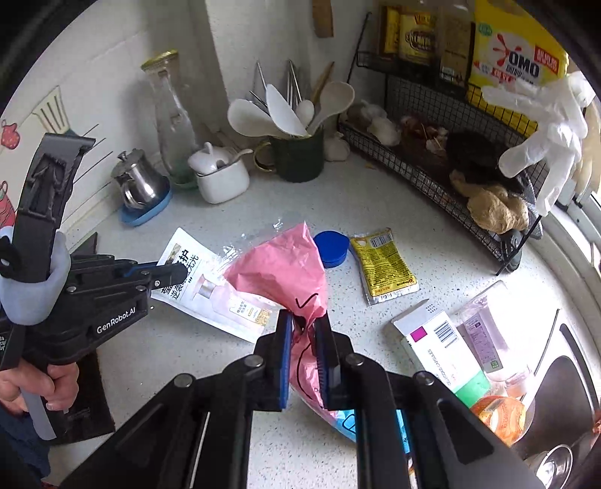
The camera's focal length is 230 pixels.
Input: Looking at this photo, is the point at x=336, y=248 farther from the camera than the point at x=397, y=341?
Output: yes
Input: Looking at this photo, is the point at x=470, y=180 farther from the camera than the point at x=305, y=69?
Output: no
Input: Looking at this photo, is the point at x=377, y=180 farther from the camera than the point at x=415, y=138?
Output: yes
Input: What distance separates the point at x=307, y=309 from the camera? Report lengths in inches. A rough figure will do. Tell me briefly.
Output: The range from the camera to the point at x=307, y=309 is 5 inches.
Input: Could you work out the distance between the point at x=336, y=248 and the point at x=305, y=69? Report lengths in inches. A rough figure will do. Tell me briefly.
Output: The straight-line distance between the point at x=336, y=248 and the point at x=305, y=69 is 13 inches.
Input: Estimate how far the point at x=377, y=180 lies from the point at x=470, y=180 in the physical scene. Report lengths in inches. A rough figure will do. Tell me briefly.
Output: The real-world distance between the point at x=470, y=180 and the point at x=377, y=180 is approximately 6 inches.
